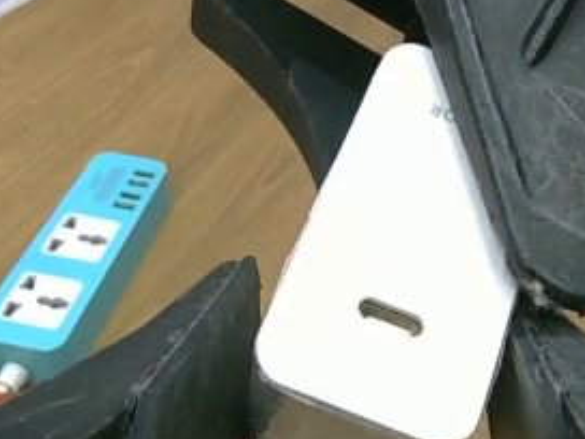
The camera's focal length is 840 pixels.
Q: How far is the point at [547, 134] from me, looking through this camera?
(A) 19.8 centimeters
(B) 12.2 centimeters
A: (B) 12.2 centimeters
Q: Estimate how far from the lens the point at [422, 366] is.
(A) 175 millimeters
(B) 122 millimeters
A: (B) 122 millimeters
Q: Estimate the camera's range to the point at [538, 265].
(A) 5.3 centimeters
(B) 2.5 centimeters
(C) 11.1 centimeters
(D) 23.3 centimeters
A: (C) 11.1 centimeters
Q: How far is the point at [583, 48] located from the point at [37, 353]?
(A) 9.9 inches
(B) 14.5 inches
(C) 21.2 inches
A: (B) 14.5 inches
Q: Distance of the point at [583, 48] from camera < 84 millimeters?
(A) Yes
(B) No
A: (B) No
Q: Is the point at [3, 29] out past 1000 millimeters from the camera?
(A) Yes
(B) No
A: (B) No
